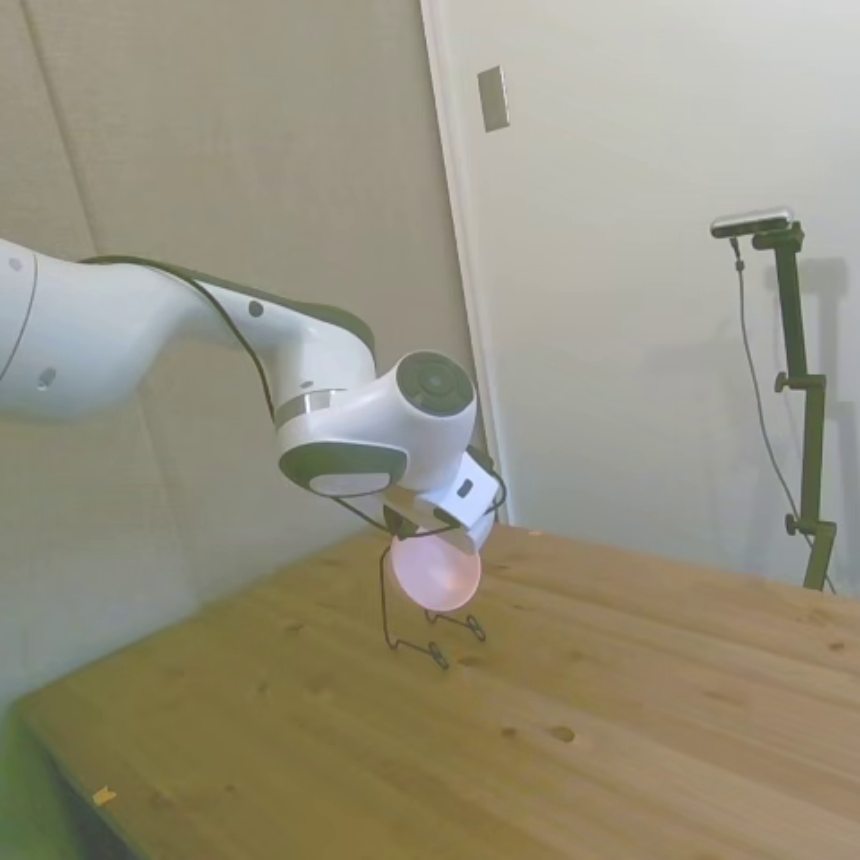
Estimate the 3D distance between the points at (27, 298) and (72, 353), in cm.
3.8
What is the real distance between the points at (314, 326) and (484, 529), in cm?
27.5
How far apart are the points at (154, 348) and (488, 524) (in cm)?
38.1
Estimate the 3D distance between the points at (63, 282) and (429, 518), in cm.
43.0
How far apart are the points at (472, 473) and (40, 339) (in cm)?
40.5
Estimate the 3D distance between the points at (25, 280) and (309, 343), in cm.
23.7
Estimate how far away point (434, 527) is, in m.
0.787
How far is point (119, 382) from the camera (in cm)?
46.0
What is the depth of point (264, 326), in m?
0.608
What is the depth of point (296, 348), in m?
0.631
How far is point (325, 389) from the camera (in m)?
0.610
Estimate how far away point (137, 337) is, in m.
0.467
